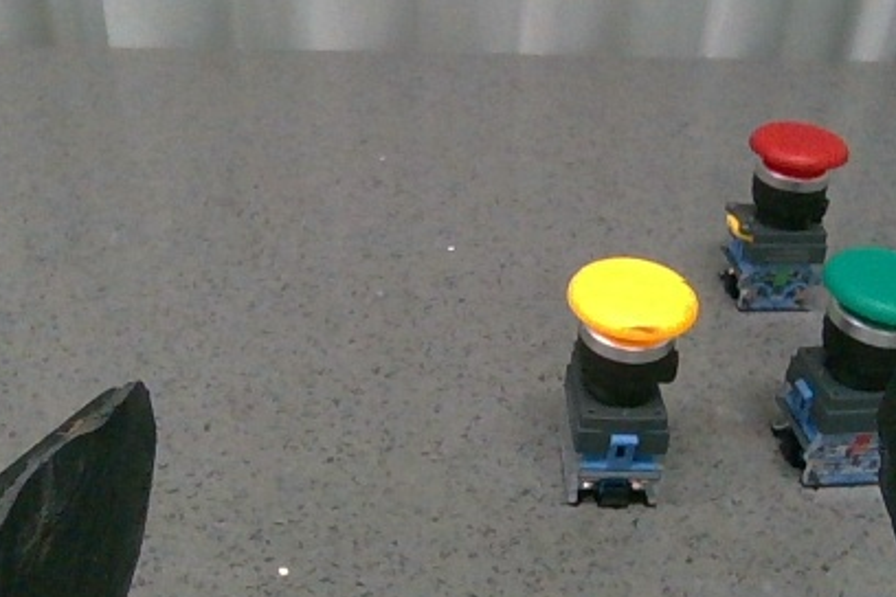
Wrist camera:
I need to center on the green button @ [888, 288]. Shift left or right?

Pretty sure it's right.

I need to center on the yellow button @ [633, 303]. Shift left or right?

Pretty sure it's right.

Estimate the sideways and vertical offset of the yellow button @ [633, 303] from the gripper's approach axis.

It's 2.1 in right and 3.1 in down in the gripper's frame.

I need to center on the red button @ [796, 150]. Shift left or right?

Pretty sure it's right.

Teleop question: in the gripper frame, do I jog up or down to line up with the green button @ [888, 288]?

In the gripper's own frame, pointing straight at the green button @ [888, 288] requires the gripper to move down.

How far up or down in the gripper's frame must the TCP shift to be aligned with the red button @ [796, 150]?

The TCP, moving up or down in the tool frame to center on the red button @ [796, 150], needs to go 3.2 in down.

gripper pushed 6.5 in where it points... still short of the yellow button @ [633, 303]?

no

